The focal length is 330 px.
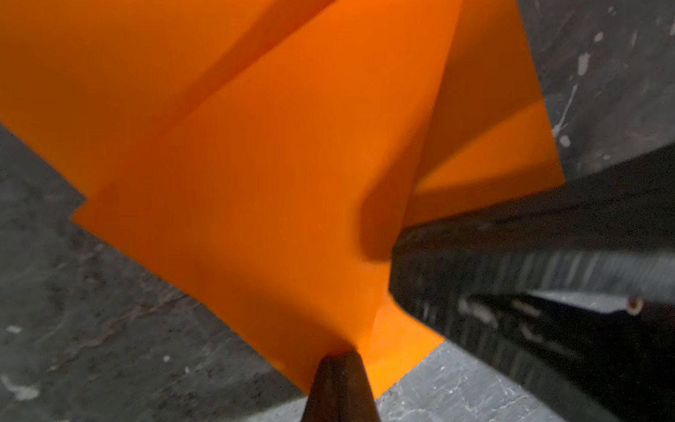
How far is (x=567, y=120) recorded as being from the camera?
95 mm

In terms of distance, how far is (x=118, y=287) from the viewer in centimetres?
7.1

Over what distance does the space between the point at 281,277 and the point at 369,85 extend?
0.151 ft

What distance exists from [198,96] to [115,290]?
0.043m

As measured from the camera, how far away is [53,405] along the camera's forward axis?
7.6 cm

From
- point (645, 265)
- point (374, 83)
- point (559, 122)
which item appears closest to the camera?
point (645, 265)

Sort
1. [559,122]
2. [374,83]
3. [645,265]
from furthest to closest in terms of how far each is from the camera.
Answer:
1. [559,122]
2. [374,83]
3. [645,265]

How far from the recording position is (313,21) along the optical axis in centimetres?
6.3

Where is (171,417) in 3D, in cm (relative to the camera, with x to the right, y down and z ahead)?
(-4.2, 4.9, 8.7)

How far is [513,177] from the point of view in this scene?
0.094m

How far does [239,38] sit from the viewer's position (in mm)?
61

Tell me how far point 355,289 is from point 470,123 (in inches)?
1.96

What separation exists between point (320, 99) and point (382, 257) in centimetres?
4.1

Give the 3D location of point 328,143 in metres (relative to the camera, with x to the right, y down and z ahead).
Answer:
(-0.002, -0.014, 0.072)

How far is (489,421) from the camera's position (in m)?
0.136

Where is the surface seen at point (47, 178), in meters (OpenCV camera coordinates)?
(-0.053, -0.006, 0.060)

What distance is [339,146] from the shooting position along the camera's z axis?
0.240 ft

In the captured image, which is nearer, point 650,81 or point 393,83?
point 393,83

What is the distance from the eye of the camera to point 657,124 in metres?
0.108

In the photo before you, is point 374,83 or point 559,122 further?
point 559,122

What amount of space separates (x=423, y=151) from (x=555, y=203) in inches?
1.20

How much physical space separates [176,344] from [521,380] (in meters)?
0.077
